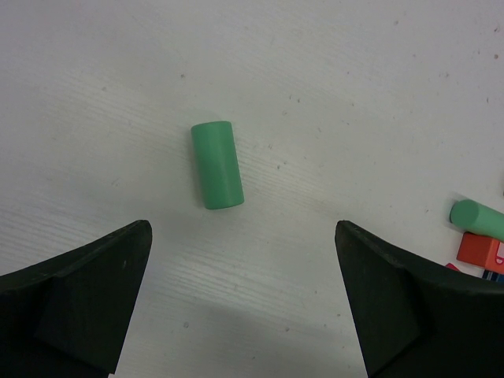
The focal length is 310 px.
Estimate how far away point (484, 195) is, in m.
0.331
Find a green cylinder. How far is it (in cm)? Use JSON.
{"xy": [216, 164], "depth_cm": 21.2}
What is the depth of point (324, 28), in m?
0.261
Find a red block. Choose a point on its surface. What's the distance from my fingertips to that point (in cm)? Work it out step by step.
Where the fingertips would meet: pixel (240, 242), depth ≈ 14.8 cm
Red block: pixel (482, 252), depth ≈ 29.9 cm
Ahead = object depth - fingertip depth = 29.9 - 14.8 = 15.1 cm
Right of the fingertips ≈ 23.0 cm
Down from the fingertips ≈ 3.6 cm
Straight-line distance = √(ahead² + right² + down²) = √(15.1² + 23.0² + 3.6²) = 27.7 cm
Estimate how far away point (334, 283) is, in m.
0.280
